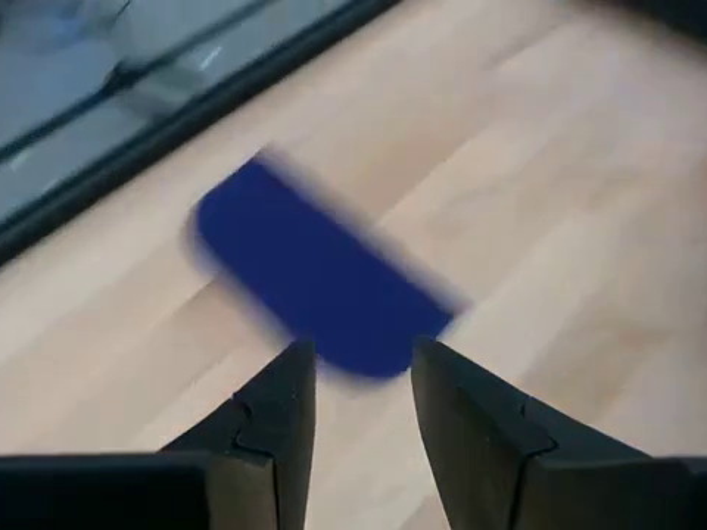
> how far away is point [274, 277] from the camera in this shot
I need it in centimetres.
Maybe 31.6 centimetres.
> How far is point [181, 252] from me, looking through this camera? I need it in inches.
Its depth is about 12.7 inches.
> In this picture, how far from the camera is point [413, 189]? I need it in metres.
The camera is 0.361 metres from point [413, 189].
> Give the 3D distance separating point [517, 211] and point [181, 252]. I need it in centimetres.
Close to 24.2 centimetres.
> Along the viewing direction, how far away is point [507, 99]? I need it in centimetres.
About 41.2 centimetres from the camera.
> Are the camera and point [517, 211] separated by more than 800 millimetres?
no
